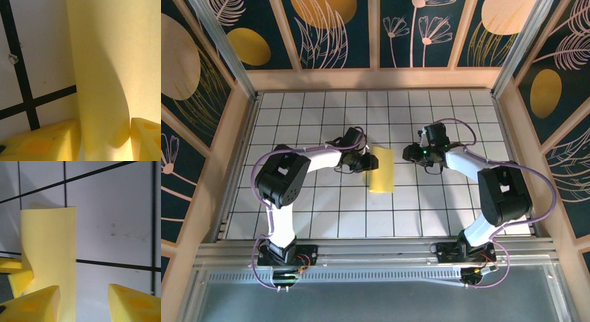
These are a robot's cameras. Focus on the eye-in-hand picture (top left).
How far off is the paper near x=128, y=31 from the hand's fingertips in centimetres? Format: JSON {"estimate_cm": 5}
